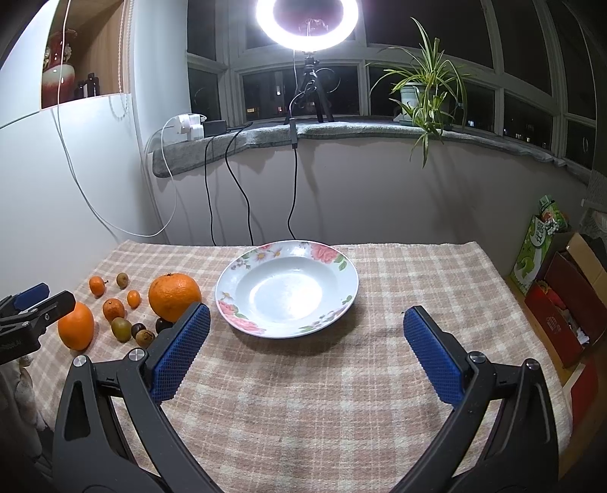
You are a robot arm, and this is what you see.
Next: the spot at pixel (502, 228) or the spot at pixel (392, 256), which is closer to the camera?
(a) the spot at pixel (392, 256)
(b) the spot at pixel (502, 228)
(a)
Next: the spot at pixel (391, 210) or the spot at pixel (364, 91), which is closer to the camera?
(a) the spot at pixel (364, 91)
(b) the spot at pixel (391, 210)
(b)
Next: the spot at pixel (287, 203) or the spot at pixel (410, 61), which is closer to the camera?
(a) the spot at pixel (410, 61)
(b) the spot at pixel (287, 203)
(b)
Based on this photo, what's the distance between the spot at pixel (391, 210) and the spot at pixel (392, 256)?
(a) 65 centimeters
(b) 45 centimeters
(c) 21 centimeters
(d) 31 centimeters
(c)
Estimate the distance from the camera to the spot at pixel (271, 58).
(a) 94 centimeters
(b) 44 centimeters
(a)
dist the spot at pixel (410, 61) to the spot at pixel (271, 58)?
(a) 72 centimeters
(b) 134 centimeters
(a)
